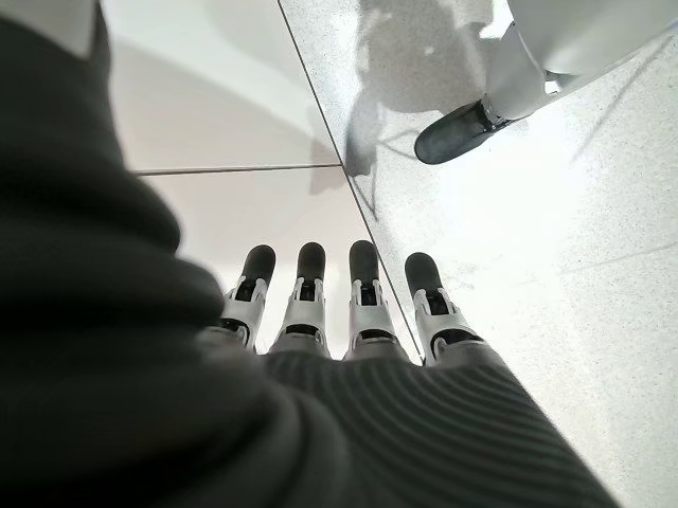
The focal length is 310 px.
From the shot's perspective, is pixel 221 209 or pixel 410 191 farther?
pixel 410 191

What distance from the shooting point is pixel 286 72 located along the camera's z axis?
420 millimetres

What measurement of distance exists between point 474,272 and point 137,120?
1.736 ft

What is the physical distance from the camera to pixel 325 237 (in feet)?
1.208

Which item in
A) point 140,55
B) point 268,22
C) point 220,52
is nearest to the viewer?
point 140,55

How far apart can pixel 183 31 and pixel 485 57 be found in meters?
0.433

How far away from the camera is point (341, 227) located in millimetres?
415

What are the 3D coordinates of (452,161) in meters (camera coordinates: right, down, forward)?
(0.233, -0.157, 0.513)

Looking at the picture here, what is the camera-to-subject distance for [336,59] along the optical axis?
53.5 centimetres

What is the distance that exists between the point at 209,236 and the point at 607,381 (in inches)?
26.02

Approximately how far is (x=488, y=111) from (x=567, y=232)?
0.767 ft

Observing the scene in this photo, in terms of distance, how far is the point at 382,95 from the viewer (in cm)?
52.4

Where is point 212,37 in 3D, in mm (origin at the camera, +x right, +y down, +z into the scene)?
(-96, -214, 305)

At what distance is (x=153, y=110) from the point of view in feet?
0.719

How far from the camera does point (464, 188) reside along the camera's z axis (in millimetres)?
515

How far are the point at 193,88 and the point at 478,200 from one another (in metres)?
0.451

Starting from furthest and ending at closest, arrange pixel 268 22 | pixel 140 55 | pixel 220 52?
pixel 268 22 → pixel 220 52 → pixel 140 55

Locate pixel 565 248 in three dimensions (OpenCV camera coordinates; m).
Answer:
(0.397, -0.014, 0.487)

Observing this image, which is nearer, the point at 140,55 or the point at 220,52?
the point at 140,55

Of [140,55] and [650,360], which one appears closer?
[140,55]

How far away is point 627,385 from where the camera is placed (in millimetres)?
493

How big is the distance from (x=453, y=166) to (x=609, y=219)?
0.771ft

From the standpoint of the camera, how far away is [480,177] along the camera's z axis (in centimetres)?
50.4
